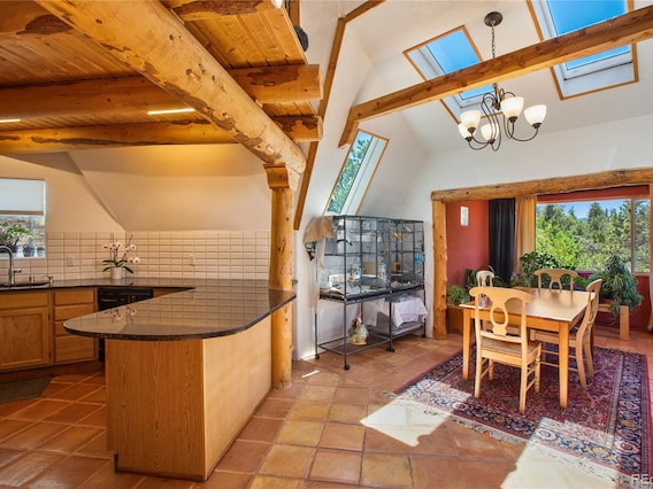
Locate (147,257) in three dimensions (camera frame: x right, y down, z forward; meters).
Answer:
(-2.14, 0.16, 4.10)

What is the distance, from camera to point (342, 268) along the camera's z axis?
404 cm

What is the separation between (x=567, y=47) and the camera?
2111mm

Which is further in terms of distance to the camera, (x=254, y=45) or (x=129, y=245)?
(x=129, y=245)

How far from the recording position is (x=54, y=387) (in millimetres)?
3073

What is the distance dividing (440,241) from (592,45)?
278 centimetres

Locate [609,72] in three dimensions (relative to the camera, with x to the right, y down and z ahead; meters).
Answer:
(2.68, -1.62, 3.07)

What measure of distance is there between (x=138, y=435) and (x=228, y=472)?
538 millimetres

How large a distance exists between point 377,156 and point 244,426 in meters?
3.27

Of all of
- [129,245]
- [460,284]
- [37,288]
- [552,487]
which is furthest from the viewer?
[460,284]

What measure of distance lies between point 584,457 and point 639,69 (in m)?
3.21

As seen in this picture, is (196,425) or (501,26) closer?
(196,425)

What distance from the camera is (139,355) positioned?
189 cm

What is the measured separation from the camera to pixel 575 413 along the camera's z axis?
2.50 metres

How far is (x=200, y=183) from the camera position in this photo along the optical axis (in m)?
3.67

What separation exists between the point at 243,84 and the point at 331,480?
2.34 meters

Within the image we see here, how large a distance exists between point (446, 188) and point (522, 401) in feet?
8.96

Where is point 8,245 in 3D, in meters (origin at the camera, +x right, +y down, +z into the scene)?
(-3.23, 0.01, 3.52)

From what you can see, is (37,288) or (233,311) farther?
(37,288)

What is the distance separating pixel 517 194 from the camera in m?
3.92

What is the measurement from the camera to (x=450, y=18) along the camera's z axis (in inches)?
106

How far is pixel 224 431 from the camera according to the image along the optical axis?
81.7 inches

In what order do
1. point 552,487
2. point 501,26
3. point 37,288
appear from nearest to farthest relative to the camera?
point 552,487 → point 501,26 → point 37,288
